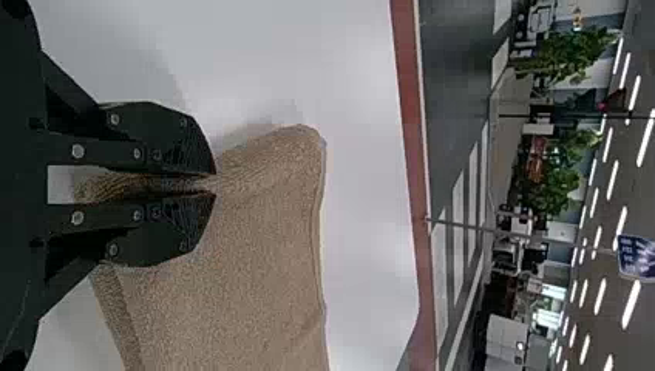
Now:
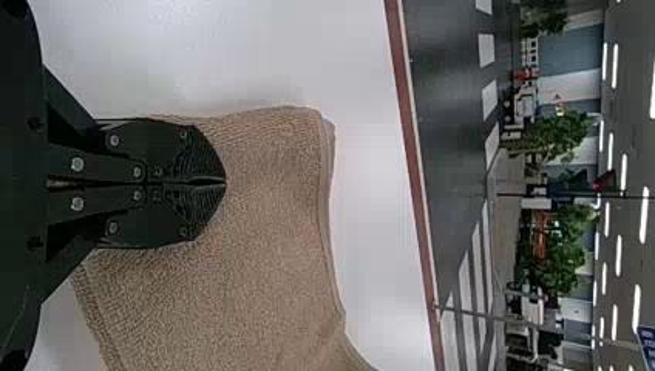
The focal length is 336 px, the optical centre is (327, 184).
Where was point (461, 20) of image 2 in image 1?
out of view
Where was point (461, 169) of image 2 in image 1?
[463, 85]
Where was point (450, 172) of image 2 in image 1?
[451, 87]
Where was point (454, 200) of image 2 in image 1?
[454, 118]
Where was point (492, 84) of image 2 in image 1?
out of view
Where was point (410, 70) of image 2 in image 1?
out of view
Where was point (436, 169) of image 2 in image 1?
[436, 82]
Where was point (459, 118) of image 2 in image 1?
[465, 28]
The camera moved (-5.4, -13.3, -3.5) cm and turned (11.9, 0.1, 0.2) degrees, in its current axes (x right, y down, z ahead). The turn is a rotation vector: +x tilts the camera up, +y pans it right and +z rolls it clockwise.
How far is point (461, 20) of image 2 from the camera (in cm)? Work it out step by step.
Match in image 1: out of view, so can't triangulate
Estimated depth ≈ 377.3 cm
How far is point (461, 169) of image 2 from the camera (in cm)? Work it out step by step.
Match in image 1: (463, 85)
Lens distortion: small
Corrected for the turn = (463, 85) rotated by (-11.9, -0.1, -0.2) degrees = (457, 157)
Parallax in y = 157 - 169 = -12 px
Pixels from centre = 157 - 184 = -27 px
Depth = (focal length * move down - pixels from centre * move ahead) / parallax = (336 * (-13.3) - (-27) * (-3.5)) / (-12) = (-4468.8 - 94.5) / (-12) = -4563.3 / (-12) = 380.3 cm
